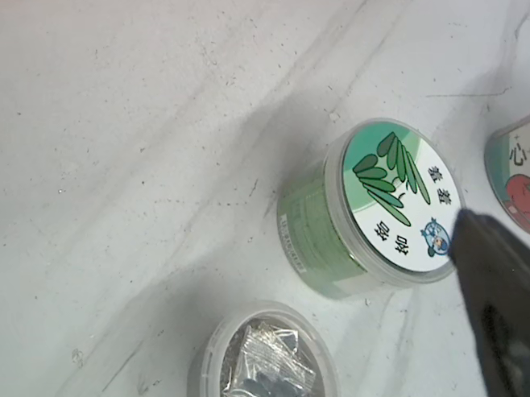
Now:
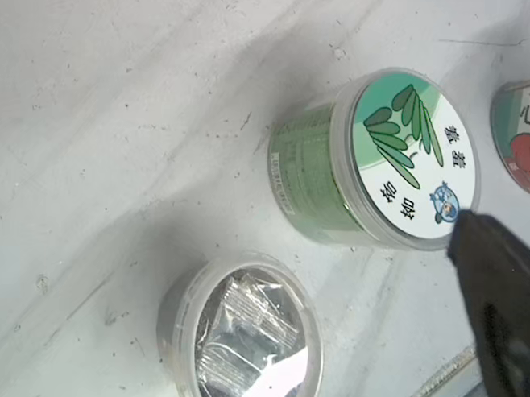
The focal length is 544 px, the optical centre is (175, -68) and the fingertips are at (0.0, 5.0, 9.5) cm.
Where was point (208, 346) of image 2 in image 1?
[233, 393]
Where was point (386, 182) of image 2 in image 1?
[378, 222]
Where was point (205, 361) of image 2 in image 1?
out of view
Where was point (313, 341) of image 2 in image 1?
[331, 384]
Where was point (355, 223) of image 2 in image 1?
[359, 267]
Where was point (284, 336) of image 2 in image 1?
[304, 379]
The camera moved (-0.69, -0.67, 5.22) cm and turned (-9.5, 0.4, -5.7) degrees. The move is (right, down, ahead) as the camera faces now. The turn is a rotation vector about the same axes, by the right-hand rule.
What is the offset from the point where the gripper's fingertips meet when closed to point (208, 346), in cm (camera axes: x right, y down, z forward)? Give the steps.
In image 1: (233, 393)
Lens distortion: small
Without the rotation = (233, 393) rotated by (9.5, -0.4, 5.7) degrees = (186, 259)
Shift in y = 259 - 346 = -87 px
Pixels from centre = 259 - (-68) = 327 px
Depth = (focal length * move down - pixels from centre * move ahead) / shift = (544 * (-0.67) - 327 * 5.22) / (-87) = (-364.48 - 1706.94) / (-87) = -2071.42 / (-87) = 23.8 cm
Right of the camera ~ 1.4 cm
Down from the camera ~ 17.0 cm
Offset = (right, down, depth) - fingertips = (1.4, 17.0, 23.8) - (0.0, 5.0, 9.5) = (1.4, 12.0, 14.3) cm
Would the fingertips close on that exact spot? no
